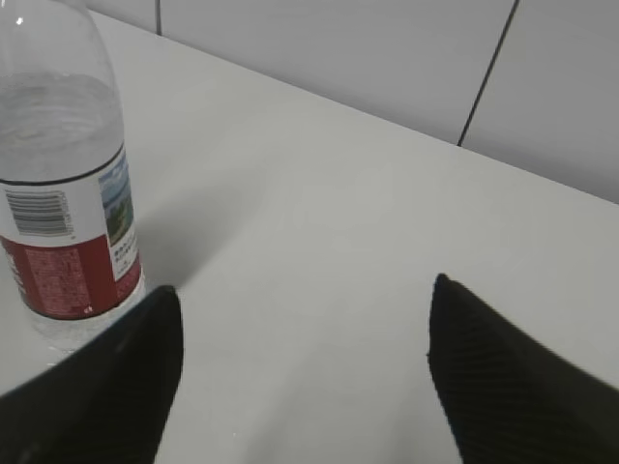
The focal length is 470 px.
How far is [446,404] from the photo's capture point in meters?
0.111

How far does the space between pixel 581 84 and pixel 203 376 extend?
0.418 metres

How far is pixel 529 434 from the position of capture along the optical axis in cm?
7.5

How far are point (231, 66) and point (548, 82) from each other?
359 mm

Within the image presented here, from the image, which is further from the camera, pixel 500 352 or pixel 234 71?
pixel 234 71

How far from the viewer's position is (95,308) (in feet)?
0.816

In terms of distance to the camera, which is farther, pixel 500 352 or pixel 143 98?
pixel 143 98

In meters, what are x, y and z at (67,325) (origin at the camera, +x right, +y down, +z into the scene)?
(-0.128, 0.058, 0.251)

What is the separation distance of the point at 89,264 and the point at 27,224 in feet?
0.113

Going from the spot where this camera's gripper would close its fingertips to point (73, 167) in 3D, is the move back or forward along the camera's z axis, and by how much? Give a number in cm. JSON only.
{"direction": "forward", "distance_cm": 7.7}

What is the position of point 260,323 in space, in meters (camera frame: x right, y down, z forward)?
(-0.033, 0.070, 0.305)

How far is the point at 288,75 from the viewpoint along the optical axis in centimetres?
57.6

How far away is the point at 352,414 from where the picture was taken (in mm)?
266

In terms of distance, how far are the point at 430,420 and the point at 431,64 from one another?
35.7 cm

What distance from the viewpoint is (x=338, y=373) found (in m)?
0.284

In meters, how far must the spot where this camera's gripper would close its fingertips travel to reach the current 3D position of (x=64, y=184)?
0.133

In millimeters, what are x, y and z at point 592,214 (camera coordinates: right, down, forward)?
(265, 0, 452)

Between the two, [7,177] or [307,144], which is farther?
[307,144]

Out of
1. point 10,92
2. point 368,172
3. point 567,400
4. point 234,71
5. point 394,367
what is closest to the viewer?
point 567,400

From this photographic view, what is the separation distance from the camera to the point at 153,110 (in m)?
0.488

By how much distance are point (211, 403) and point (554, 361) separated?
0.706 feet

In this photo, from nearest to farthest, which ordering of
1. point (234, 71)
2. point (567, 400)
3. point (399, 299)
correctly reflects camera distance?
point (567, 400) < point (399, 299) < point (234, 71)

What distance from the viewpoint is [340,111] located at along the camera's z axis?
54.1 centimetres

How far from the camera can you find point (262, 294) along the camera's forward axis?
323mm

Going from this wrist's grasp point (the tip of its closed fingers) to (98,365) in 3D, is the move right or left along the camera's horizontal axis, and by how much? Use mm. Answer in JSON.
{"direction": "left", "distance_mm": 35}

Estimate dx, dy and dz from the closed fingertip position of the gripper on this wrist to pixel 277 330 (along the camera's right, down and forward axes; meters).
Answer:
(-0.021, 0.048, 0.181)

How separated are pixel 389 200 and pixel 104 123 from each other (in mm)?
272
